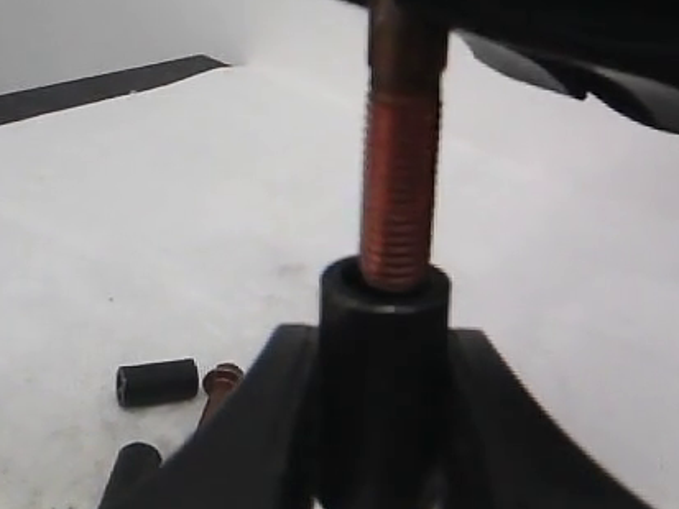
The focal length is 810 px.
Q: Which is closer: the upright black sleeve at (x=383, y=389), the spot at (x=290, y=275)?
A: the upright black sleeve at (x=383, y=389)
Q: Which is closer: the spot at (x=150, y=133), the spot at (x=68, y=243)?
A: the spot at (x=68, y=243)
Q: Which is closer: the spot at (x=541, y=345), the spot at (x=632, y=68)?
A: the spot at (x=632, y=68)
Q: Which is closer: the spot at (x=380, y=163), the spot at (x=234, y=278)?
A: the spot at (x=380, y=163)
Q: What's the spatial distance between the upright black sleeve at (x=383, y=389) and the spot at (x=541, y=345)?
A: approximately 40.1 centimeters
